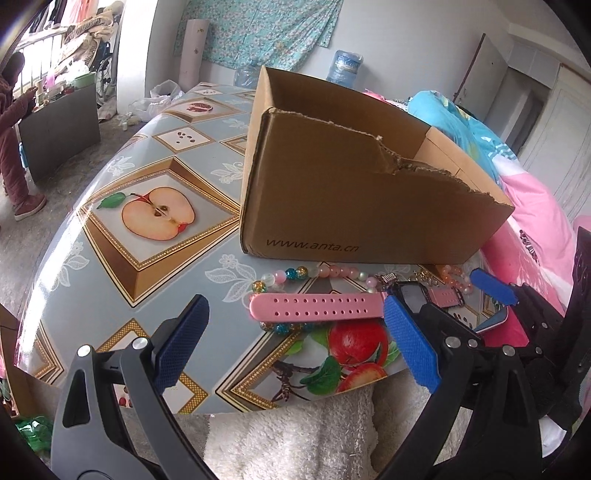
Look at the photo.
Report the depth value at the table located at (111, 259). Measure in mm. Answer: Somewhere near 128 millimeters.
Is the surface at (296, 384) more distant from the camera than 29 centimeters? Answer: no
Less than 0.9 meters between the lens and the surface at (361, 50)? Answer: no
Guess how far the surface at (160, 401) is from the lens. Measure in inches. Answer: It's about 1.6 inches away.
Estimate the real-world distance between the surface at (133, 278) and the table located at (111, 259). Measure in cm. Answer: roughly 2.8 centimeters
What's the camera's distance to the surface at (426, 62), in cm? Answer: The surface at (426, 62) sits about 153.4 centimeters away.
